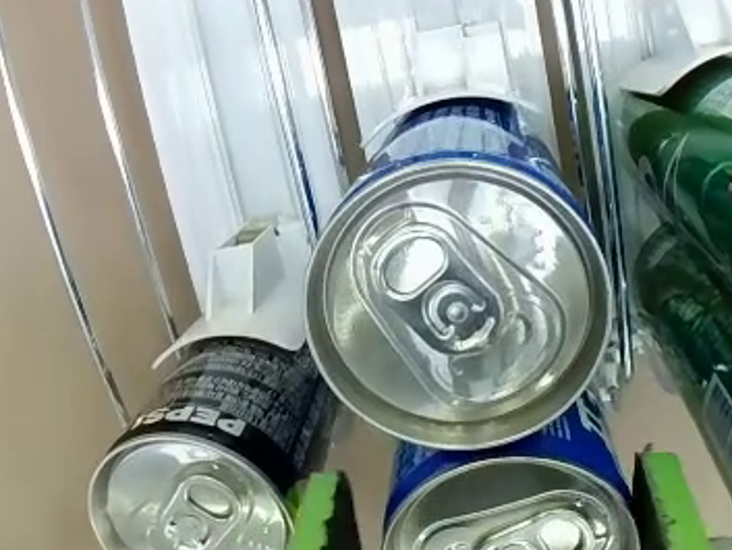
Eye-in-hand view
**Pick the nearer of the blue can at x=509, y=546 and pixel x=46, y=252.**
The blue can at x=509, y=546.

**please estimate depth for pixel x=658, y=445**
0.282 metres.

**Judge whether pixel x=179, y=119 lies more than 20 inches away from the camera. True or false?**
False.

